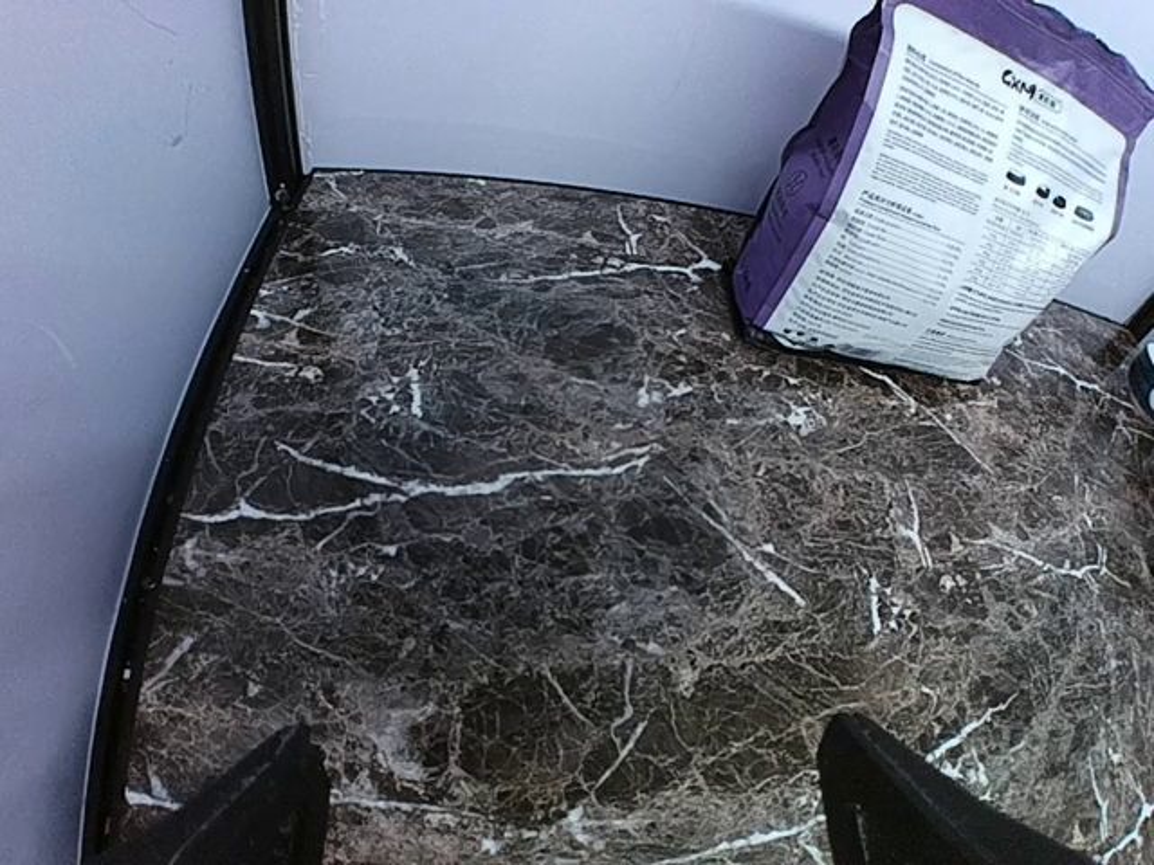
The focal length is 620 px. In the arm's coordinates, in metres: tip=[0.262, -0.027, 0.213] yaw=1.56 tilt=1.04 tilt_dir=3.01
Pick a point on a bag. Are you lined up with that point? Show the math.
Bag: at (951, 184)
Going straight down, the gripper lands at: (494, 797)
Error right in the image ≈ 0.254 m
Error up in the image ≈ 0.300 m
Image right, in the arm's axes = (cos(yaw), sin(yaw)) = (cos(1.56), sin(1.56)) = (0.011, 1.000)
Image up, in the arm's axes = (-sin(yaw), cos(yaw)) = (-1.000, 0.011)
Move = error right × image right + error up × image up = 0.254 × (0.011, 1.000) + 0.300 × (-1.000, 0.011) = (-0.297, 0.257) m
Goal = tip + move = (0.262, -0.027) + (-0.297, 0.257) = (-0.035, 0.230) m
Distance to move = √((-0.297)² + 0.257²) = 0.393 m
Lined up (within 0.02 m)? 0.393 ≥ 0.02, so no
